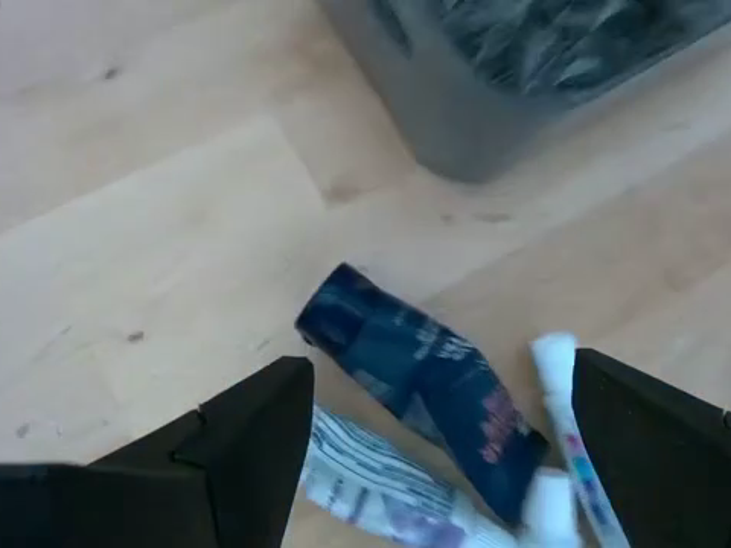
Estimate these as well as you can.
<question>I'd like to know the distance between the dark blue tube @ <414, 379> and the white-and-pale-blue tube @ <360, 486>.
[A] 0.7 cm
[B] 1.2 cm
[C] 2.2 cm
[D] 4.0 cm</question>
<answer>D</answer>
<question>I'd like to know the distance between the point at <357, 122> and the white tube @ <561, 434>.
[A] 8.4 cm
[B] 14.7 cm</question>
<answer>B</answer>
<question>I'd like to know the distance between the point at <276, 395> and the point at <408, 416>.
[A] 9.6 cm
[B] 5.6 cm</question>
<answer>A</answer>
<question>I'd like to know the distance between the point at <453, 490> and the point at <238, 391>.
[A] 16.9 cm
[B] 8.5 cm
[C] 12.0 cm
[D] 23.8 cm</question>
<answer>C</answer>
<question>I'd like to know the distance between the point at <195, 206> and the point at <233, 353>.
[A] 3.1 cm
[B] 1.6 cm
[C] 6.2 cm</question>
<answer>C</answer>
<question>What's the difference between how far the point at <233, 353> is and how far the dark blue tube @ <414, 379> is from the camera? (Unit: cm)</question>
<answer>3.0 cm.</answer>
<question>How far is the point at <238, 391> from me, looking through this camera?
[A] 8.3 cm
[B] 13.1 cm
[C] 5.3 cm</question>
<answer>A</answer>
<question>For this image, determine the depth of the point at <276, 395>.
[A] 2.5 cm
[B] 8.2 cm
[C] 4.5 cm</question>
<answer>B</answer>
